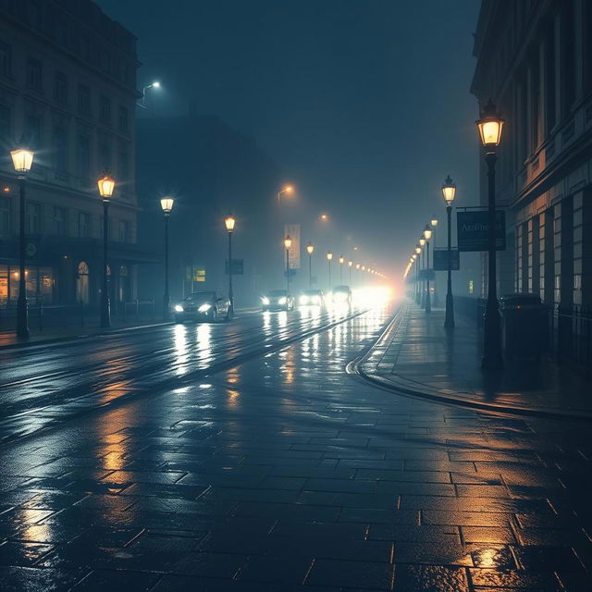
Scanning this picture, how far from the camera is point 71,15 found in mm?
46219

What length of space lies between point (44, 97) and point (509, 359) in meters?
35.9

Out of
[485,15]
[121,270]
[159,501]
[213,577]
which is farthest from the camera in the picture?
[121,270]

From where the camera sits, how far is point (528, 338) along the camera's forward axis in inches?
665

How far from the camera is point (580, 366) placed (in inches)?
601

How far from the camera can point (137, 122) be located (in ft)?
247

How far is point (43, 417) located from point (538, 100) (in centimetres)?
2509

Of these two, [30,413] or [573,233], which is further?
[573,233]

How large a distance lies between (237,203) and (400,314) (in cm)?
3275

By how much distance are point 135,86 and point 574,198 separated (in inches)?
1632

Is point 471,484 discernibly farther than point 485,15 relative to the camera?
No

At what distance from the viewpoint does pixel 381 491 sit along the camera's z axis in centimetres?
611

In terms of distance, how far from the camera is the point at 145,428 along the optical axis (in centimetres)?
905

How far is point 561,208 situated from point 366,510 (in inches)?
798

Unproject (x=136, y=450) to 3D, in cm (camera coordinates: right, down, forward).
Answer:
(-168, 162, 779)

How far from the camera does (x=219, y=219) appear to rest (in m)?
74.2

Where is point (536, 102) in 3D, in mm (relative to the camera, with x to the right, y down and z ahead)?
(9748, -7870, 30031)

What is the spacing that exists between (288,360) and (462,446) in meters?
10.7

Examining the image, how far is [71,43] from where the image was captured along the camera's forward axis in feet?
153

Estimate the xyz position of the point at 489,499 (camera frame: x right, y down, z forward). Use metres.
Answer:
(1.54, 1.62, 5.86)

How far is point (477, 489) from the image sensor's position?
618 cm

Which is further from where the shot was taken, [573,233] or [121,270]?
[121,270]

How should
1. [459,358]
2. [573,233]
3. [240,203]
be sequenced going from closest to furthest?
1. [459,358]
2. [573,233]
3. [240,203]
